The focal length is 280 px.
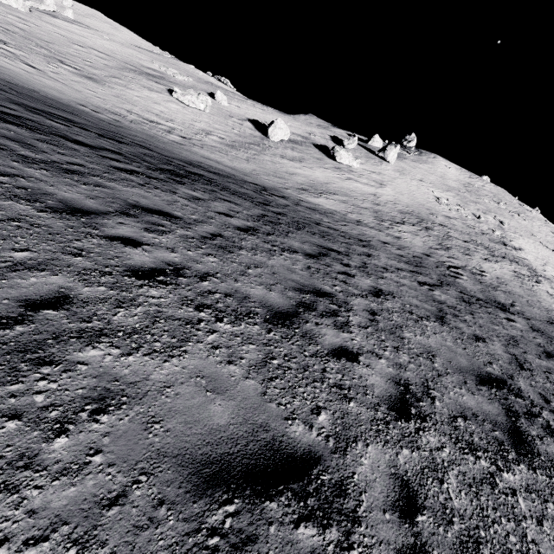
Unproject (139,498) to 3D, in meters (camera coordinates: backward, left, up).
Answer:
(-1.86, 0.92, -1.49)

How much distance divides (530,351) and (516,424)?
18.4ft

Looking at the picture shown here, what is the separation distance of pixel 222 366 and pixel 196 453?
1007 mm

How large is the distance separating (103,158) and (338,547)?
10.3m

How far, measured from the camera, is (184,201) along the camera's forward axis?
806cm

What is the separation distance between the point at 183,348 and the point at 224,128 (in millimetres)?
28438

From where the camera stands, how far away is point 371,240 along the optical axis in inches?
583

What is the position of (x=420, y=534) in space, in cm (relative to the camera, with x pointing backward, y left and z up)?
(-242, -125, -225)

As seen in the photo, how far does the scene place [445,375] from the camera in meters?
5.21

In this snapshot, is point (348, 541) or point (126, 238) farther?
point (126, 238)

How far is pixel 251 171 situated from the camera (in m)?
19.6

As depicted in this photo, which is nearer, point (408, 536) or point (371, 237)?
point (408, 536)

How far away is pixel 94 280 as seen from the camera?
11.6 feet

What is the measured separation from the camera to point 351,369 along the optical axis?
13.6 ft

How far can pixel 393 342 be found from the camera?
5.53 metres

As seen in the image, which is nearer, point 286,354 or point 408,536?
point 408,536

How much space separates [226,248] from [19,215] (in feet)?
11.3

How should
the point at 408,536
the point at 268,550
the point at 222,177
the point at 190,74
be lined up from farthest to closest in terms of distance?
the point at 190,74
the point at 222,177
the point at 408,536
the point at 268,550

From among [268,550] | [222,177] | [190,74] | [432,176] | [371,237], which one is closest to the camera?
[268,550]

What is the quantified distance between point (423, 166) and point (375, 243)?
45.3 metres

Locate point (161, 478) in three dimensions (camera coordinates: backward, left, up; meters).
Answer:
(-2.01, 0.84, -1.46)

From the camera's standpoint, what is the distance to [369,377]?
13.6ft

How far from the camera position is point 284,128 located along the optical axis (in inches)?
1153
